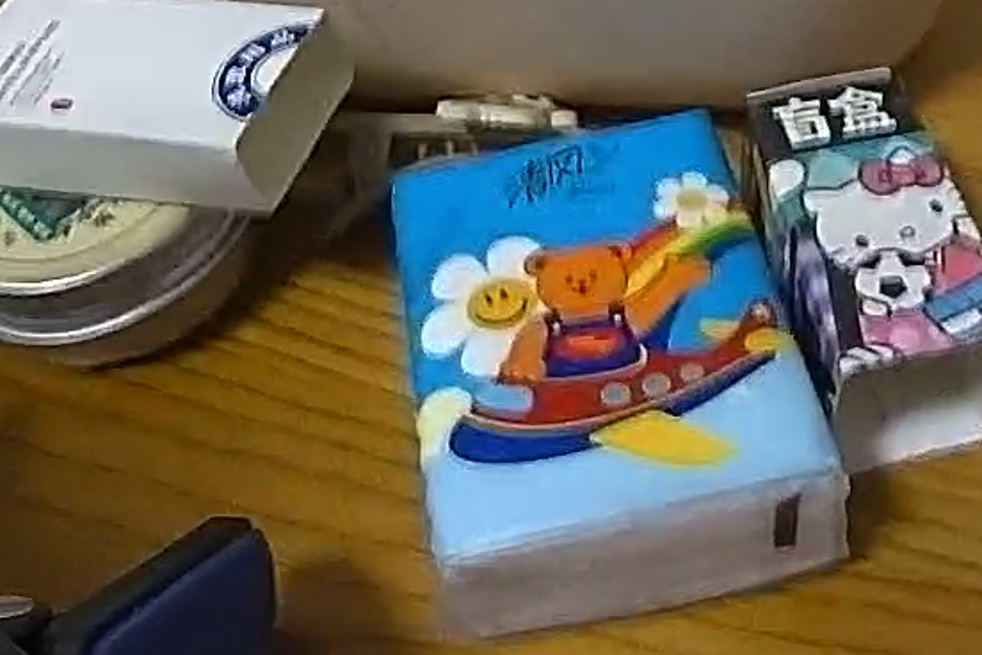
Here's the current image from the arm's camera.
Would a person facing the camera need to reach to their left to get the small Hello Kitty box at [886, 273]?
yes

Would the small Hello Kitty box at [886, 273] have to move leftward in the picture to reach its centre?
yes

